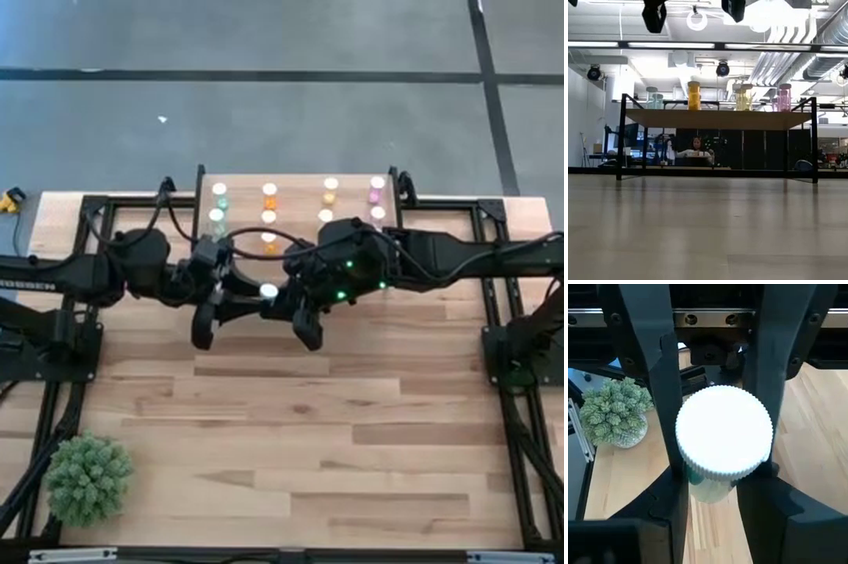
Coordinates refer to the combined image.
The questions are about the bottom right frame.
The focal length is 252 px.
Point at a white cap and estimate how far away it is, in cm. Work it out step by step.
Position in the image: (724, 442)
Edges: (676, 433), (772, 433)
Size in the image = 772 - 676 = 96 px
Real size ≈ 2.6 cm
Distance from the camera = focal length × real size / size in the image = 252 × 2.6 / 96 = 6.8 cm
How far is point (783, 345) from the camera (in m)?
0.091
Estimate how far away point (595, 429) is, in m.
0.470
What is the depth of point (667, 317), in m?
0.094
